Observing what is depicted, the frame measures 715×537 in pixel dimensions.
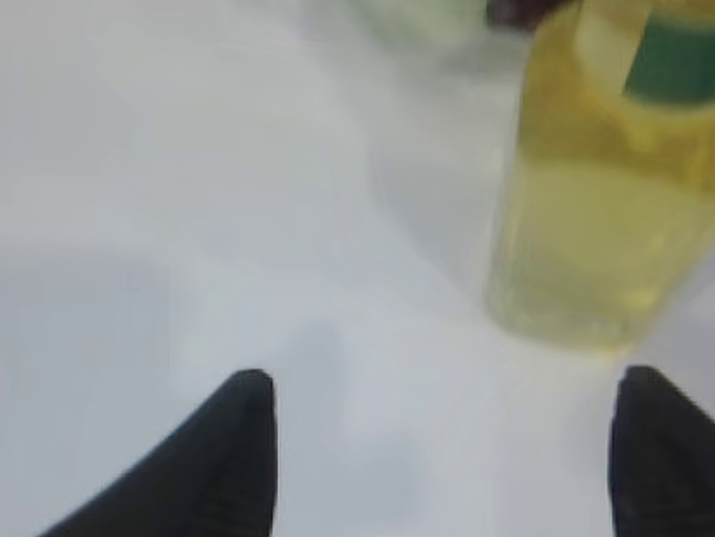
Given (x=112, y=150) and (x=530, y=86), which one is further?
(x=112, y=150)

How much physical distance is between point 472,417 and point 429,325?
37mm

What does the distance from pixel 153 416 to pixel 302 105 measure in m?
0.136

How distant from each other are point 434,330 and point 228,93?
136 millimetres

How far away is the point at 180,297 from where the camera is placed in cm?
31.8

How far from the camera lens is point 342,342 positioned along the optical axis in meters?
0.306

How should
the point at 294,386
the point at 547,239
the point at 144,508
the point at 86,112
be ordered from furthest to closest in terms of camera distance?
1. the point at 86,112
2. the point at 294,386
3. the point at 547,239
4. the point at 144,508

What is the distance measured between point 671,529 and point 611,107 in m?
0.106

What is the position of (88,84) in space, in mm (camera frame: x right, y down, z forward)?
(-113, -78, 363)

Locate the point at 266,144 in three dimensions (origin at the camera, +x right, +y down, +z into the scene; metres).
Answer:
(-0.037, -0.050, 0.344)

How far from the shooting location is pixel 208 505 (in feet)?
0.303

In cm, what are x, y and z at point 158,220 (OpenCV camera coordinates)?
(-7.6, -1.9, 33.3)

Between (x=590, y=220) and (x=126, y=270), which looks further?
(x=126, y=270)

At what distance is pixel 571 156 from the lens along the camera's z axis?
7.46 inches

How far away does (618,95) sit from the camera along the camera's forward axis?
0.174 meters

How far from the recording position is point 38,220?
13.25 inches

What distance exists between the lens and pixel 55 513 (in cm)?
29.0

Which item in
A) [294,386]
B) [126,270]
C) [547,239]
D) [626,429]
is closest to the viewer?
[626,429]

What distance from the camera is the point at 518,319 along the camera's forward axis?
29.4 centimetres

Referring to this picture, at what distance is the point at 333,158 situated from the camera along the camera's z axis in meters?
0.339

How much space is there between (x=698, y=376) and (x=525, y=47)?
15.6cm

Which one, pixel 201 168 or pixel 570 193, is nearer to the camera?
pixel 570 193

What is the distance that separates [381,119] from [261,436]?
0.249m
